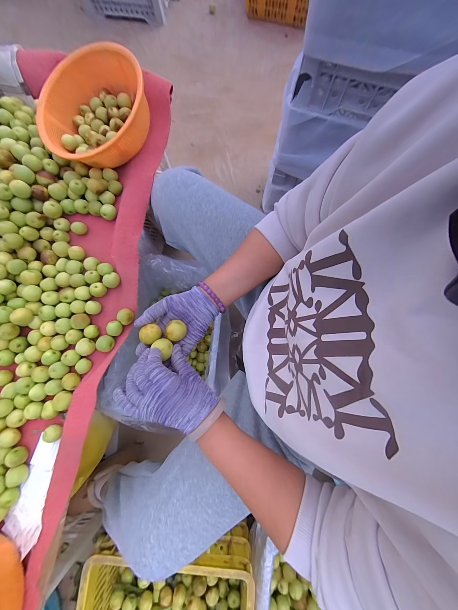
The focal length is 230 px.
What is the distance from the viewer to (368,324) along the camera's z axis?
190mm

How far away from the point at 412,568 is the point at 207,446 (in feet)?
0.72

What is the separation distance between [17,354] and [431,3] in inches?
35.62

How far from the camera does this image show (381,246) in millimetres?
174

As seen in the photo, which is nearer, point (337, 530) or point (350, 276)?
point (350, 276)

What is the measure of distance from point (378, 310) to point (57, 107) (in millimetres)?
770

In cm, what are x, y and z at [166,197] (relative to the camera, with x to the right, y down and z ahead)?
(-12.2, -21.3, 43.9)

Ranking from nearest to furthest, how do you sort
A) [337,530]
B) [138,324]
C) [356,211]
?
1. [356,211]
2. [337,530]
3. [138,324]

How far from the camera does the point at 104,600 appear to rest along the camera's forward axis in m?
0.57

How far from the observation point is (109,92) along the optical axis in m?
0.53

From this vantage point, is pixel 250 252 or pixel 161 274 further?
pixel 161 274

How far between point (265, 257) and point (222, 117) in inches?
38.02

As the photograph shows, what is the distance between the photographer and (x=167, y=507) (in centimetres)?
38.6

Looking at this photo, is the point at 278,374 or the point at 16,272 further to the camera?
the point at 16,272

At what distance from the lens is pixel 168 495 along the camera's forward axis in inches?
15.63

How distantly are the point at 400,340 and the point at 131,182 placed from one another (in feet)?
1.98

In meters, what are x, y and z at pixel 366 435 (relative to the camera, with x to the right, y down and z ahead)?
(0.112, 0.106, 0.184)

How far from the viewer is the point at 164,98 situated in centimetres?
51.8

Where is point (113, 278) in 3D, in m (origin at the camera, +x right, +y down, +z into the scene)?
(-0.252, -0.060, 0.497)

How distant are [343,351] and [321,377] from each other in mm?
35

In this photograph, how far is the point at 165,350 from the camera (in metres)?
0.36

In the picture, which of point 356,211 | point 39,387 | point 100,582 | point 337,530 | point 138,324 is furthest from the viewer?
point 100,582

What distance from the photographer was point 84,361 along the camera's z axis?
0.47 m
